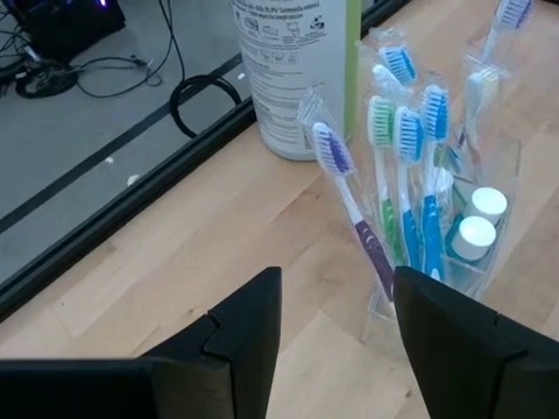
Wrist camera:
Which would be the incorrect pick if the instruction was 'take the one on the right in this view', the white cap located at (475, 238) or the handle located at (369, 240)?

the handle

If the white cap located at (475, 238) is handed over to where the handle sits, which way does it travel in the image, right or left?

left

